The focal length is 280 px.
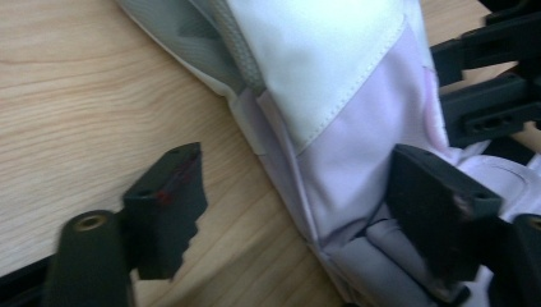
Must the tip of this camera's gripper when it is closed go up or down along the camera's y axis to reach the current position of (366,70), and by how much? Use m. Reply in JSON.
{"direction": "up", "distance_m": 0.030}

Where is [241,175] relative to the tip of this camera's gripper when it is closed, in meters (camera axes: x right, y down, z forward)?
(-0.023, 0.003, 0.007)

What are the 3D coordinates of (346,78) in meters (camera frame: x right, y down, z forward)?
(0.022, -0.021, 0.077)

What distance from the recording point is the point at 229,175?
118mm

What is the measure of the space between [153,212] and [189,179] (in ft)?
0.060

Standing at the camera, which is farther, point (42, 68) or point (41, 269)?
point (42, 68)

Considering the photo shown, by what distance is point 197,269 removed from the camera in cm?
9.8

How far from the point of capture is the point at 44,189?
94mm

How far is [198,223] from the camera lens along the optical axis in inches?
4.12

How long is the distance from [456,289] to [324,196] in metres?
0.040

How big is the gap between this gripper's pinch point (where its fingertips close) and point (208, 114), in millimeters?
49

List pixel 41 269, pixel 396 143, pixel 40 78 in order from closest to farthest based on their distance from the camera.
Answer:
pixel 41 269
pixel 396 143
pixel 40 78

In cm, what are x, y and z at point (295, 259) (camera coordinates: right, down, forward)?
(1.0, 4.2, 11.0)

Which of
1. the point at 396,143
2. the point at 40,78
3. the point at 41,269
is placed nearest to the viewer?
the point at 41,269

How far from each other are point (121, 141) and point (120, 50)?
0.050 metres

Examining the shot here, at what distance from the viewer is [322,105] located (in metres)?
0.077

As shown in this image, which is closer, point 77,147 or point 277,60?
point 277,60

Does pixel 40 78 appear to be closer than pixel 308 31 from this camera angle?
No

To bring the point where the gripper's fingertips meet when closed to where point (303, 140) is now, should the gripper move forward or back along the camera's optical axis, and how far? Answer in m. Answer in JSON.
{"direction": "back", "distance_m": 0.034}

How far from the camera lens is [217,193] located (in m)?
0.113

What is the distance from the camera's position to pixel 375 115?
8.4 centimetres

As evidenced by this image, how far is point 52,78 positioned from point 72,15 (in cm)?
3.9

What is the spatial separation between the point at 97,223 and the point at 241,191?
0.193 feet

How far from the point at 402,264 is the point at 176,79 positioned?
120mm

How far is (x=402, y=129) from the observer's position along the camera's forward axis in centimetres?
9.0

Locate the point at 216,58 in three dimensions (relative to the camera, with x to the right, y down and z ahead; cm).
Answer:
(-2.0, -3.6, 10.4)

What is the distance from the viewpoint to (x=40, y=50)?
11.8 centimetres
